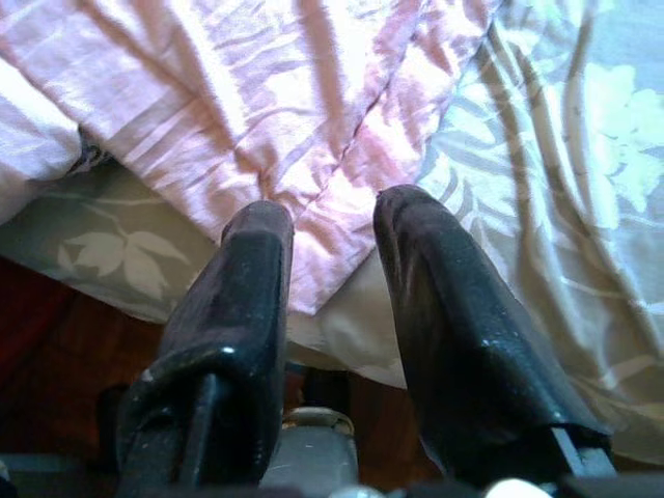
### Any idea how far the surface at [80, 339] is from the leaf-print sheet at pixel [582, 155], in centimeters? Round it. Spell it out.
Ninety-two centimetres.

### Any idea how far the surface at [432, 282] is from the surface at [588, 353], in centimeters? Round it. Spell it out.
Twenty-five centimetres.

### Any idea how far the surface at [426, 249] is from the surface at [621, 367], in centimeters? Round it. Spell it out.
Twenty-six centimetres.

